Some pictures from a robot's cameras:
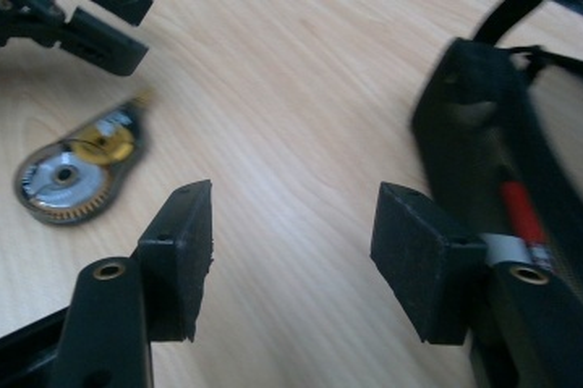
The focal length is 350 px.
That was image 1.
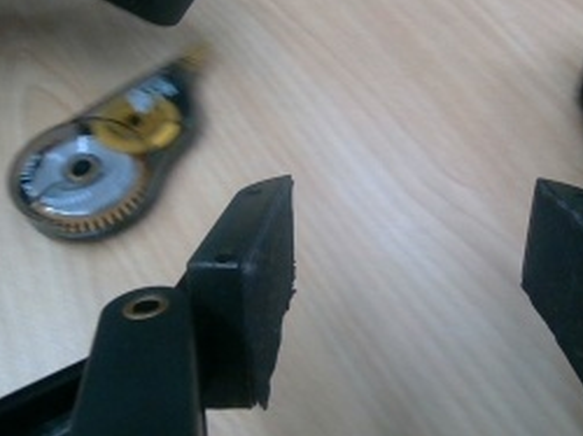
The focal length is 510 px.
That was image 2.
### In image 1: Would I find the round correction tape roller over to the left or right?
left

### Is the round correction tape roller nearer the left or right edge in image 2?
left

